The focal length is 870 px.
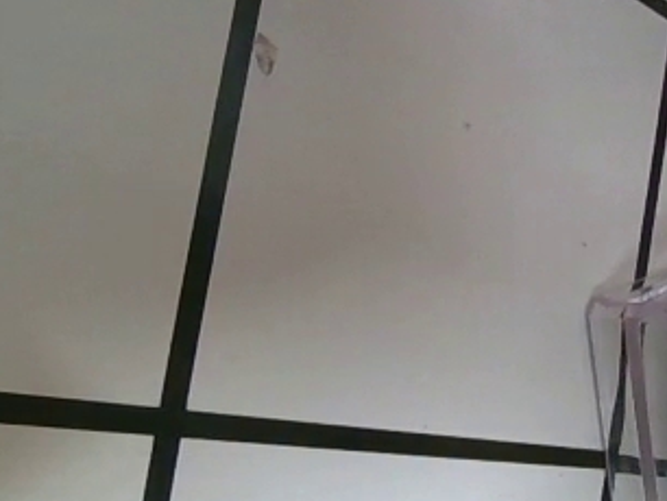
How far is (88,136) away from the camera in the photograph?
12.1 cm

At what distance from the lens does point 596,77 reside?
0.17 meters

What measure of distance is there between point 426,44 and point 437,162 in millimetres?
20

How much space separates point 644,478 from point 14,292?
0.447 feet

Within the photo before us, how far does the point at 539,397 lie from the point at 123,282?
8.5 centimetres

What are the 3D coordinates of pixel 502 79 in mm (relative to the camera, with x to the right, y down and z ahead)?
(32, -32, 160)

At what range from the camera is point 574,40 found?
0.17 metres

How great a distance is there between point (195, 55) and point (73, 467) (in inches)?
2.33

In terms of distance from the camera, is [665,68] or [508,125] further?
[665,68]

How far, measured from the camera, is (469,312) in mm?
156

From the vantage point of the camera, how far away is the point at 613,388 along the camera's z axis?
6.98 inches

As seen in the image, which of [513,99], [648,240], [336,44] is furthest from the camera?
[648,240]

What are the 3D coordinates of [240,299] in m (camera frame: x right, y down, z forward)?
(-0.013, 0.007, 0.132)

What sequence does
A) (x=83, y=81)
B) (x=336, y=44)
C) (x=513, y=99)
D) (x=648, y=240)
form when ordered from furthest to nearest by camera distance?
(x=648, y=240)
(x=513, y=99)
(x=336, y=44)
(x=83, y=81)

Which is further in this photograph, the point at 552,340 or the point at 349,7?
the point at 552,340

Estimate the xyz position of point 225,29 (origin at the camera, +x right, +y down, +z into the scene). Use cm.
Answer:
(-1.5, -3.2, 13.1)

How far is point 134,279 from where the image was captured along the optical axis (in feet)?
0.41

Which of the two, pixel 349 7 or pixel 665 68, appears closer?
pixel 349 7

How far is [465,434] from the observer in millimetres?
155

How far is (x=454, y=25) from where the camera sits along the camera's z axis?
15.4cm

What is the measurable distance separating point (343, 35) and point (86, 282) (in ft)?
0.18

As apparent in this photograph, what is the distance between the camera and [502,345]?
0.525ft

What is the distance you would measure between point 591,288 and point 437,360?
4.3 cm
